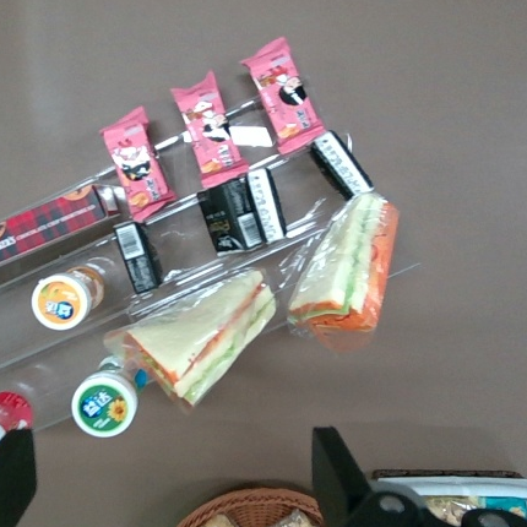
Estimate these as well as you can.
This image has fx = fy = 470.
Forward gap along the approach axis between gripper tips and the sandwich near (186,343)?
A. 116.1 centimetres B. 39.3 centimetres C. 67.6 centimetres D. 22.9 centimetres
D
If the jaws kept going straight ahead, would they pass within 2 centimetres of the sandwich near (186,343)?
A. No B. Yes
A
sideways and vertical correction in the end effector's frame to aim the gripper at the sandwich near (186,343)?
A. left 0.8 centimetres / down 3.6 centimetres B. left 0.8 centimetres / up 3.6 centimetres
A
